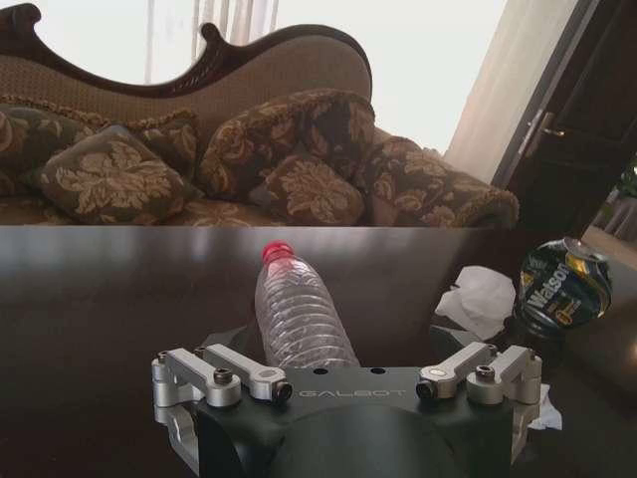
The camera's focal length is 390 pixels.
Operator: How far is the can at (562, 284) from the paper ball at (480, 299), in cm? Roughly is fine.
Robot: 12 centimeters.
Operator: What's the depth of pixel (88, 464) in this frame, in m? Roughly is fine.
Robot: 0.22 meters.
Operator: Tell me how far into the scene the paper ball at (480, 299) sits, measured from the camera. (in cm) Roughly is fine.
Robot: 43 centimeters.
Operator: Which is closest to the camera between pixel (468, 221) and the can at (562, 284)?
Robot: The can at (562, 284).
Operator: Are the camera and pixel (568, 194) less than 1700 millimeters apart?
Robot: No.
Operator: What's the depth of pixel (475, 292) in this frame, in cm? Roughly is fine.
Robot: 44 centimeters.
